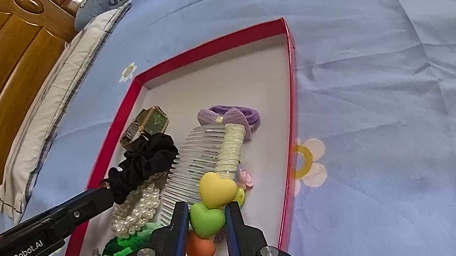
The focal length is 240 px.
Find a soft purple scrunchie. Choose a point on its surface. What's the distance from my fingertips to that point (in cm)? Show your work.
Where the fingertips would meet: at (206, 213), depth: about 12.9 cm
Soft purple scrunchie: at (247, 117), depth: about 17.2 cm
Forward = object depth - fingertip depth = 17.2 - 12.9 = 4.3 cm
Right of the fingertips: about 3.1 cm
Down from the fingertips: about -5.9 cm
Total distance = sqrt(forward^2 + right^2 + down^2) = sqrt(4.3^2 + 3.1^2 + (-5.9)^2) = 7.9 cm
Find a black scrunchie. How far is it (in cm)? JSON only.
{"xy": [155, 153], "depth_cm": 20.8}
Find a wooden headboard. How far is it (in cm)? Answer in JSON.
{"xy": [21, 60], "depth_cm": 73.8}
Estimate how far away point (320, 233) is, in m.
0.118
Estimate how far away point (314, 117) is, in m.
0.155
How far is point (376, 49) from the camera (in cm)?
14.1
